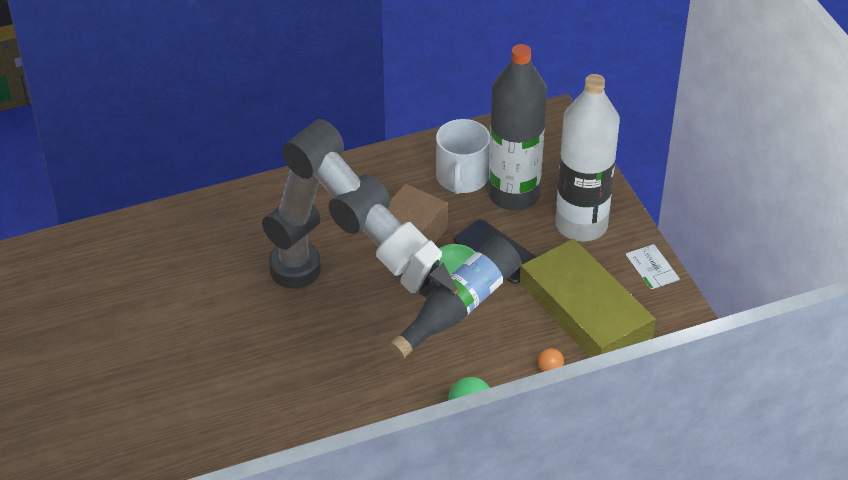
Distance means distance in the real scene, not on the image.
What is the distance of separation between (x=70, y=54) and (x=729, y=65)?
4.953ft

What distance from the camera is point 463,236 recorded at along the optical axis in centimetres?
275.0

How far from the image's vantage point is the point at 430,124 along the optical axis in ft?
14.15

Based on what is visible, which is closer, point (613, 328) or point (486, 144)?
point (613, 328)

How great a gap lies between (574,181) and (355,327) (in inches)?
16.51

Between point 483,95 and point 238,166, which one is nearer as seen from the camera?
point 238,166

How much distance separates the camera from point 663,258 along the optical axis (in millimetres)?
2725

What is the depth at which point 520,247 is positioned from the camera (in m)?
2.73

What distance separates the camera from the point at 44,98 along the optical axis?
3708 mm

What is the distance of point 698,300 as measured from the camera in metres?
2.66

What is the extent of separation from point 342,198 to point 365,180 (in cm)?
5.0

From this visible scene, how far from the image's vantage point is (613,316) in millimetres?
2579

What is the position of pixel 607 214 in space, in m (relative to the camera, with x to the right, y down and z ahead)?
(0.301, -0.042, 2.740)

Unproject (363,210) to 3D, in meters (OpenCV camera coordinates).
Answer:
(-0.088, -0.043, 2.433)

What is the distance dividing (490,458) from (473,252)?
0.74 meters

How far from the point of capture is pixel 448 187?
9.296 ft

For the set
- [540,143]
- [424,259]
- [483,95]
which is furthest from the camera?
[483,95]
